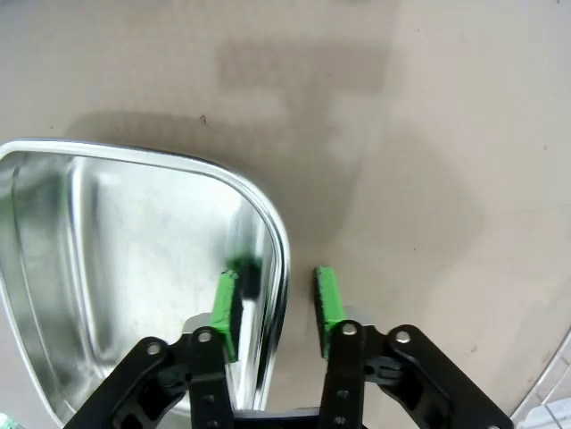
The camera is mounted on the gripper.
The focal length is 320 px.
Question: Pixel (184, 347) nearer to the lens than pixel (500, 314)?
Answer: Yes

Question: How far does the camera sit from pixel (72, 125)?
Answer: Estimated at 13.6 cm.

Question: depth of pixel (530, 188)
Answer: About 13.3 cm.

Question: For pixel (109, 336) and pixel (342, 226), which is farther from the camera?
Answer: Pixel (109, 336) is further away.

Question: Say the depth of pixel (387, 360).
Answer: Looks like 9.4 cm.

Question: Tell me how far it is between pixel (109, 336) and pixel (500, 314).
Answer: ~24.2 cm

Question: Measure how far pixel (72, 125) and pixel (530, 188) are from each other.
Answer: Somewhere around 23.8 cm.

